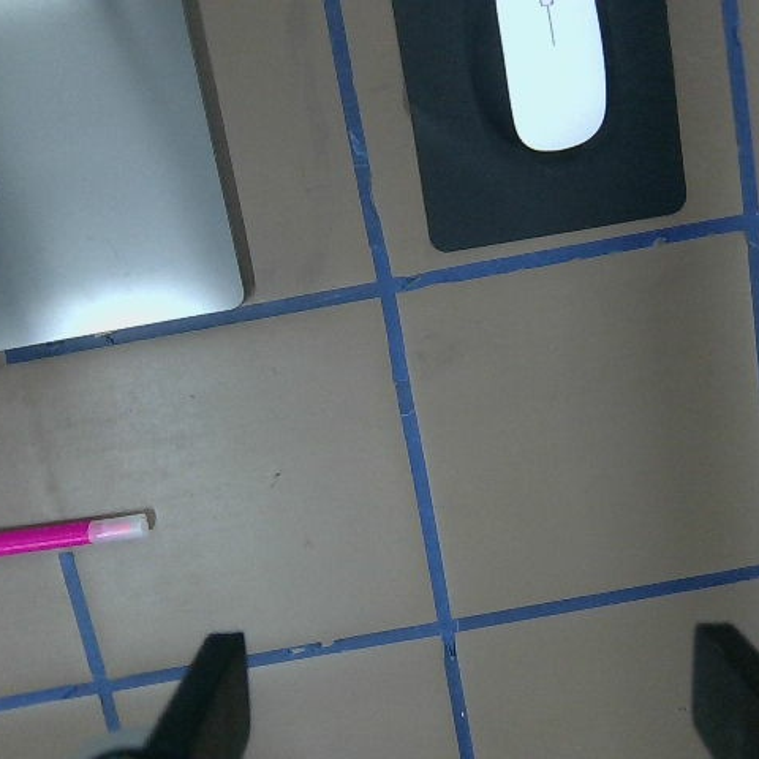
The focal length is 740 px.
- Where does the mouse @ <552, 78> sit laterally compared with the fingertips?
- My estimate is 0.073 meters to the right.
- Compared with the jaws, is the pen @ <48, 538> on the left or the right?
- I'm going with left.
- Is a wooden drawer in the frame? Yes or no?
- no
